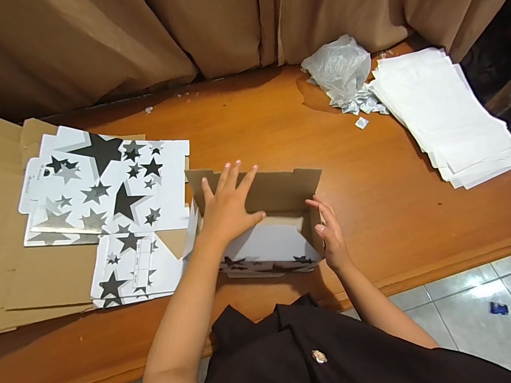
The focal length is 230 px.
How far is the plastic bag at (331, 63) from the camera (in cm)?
71.2
